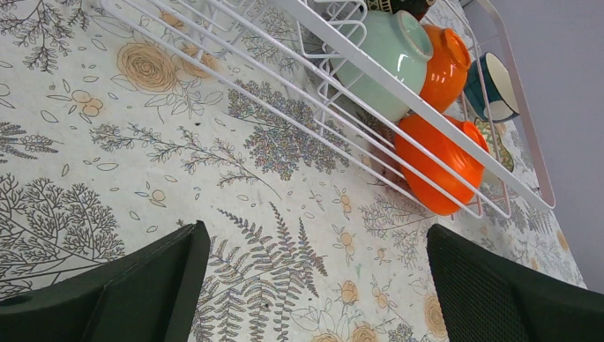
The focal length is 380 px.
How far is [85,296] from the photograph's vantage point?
0.078 metres

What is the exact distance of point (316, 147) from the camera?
0.342m

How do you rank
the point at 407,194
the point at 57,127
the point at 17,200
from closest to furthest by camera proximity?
the point at 17,200
the point at 57,127
the point at 407,194

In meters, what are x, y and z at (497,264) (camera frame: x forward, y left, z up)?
(0.095, -0.051, -0.024)

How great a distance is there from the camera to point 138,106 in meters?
0.249

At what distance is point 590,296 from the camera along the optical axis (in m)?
0.075

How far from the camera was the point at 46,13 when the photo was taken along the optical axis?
9.26 inches

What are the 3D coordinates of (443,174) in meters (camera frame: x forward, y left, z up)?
(0.352, -0.134, -0.003)

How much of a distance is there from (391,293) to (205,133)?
0.207m

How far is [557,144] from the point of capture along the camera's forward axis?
2.427 ft

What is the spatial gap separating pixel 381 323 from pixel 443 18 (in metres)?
0.626

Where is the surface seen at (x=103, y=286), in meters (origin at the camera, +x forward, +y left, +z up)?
(0.085, 0.044, -0.025)

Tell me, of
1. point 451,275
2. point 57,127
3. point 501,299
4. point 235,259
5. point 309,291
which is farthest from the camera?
point 309,291

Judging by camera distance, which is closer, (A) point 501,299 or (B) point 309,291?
(A) point 501,299

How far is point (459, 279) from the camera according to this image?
11.0cm

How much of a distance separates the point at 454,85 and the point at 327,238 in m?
0.258

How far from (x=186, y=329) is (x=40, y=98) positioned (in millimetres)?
164

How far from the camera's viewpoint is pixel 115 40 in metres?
0.257

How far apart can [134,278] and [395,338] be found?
0.270 m

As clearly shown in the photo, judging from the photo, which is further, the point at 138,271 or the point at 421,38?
the point at 421,38

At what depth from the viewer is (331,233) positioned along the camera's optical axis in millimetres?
311

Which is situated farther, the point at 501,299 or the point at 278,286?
the point at 278,286

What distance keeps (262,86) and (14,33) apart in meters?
0.167
